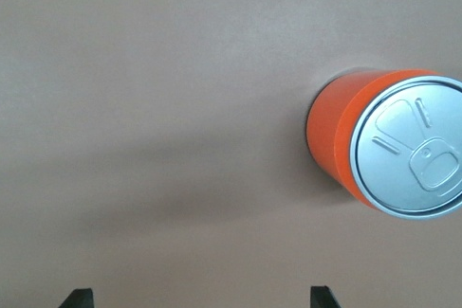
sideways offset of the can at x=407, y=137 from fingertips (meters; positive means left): -0.215
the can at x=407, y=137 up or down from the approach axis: up
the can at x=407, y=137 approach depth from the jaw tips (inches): 9.9
